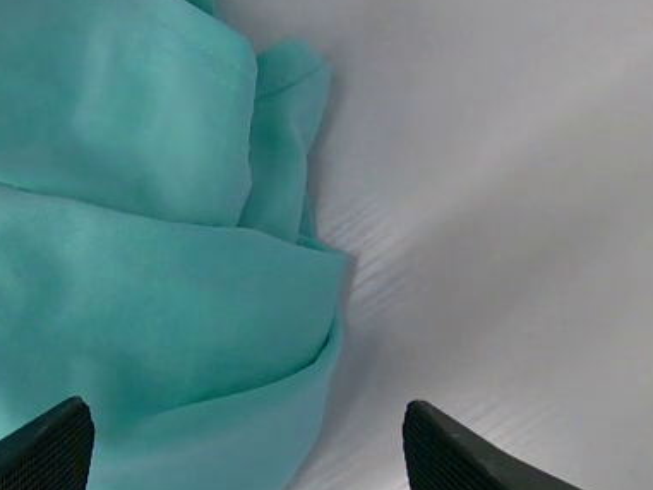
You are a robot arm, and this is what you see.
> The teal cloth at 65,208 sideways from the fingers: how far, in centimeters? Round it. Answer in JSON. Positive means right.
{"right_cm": -5}
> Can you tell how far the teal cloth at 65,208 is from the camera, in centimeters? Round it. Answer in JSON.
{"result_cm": 19}
